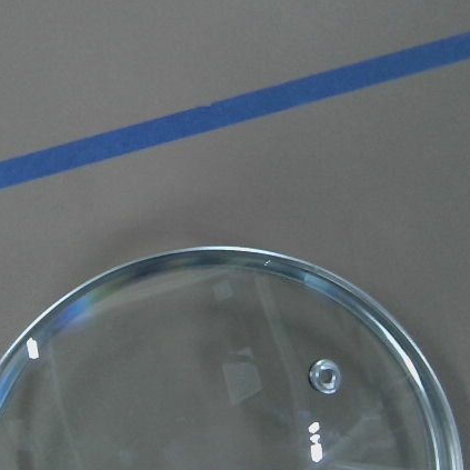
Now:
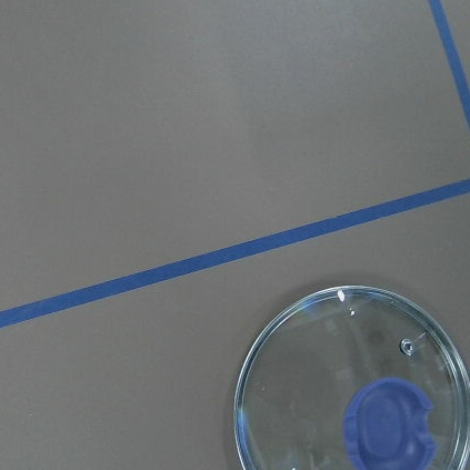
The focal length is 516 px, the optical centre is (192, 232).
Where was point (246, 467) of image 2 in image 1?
out of view
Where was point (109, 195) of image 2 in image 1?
out of view
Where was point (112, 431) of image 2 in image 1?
out of view
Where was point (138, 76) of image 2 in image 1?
out of view
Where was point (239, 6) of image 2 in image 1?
out of view
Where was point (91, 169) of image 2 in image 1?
out of view
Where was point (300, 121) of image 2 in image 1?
out of view
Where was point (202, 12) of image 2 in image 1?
out of view
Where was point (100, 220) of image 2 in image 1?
out of view
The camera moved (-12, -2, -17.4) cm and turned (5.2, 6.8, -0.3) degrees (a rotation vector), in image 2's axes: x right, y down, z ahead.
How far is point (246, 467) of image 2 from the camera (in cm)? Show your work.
Same point in image 1: out of view, so can't triangulate
Depth ≈ 34.7 cm
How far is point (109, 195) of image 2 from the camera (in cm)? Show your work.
Same point in image 1: out of view, so can't triangulate
Depth ≈ 35.6 cm
